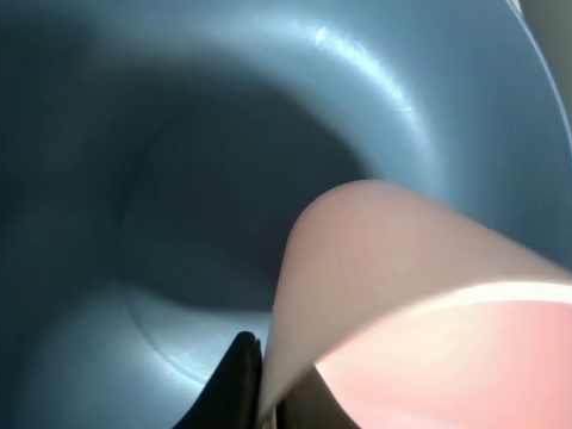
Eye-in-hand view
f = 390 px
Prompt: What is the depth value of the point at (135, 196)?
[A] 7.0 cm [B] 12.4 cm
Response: [B]

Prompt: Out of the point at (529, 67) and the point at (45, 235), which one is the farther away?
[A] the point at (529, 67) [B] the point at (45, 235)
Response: [A]

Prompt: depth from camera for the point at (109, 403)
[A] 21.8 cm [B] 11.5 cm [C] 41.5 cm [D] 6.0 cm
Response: [B]

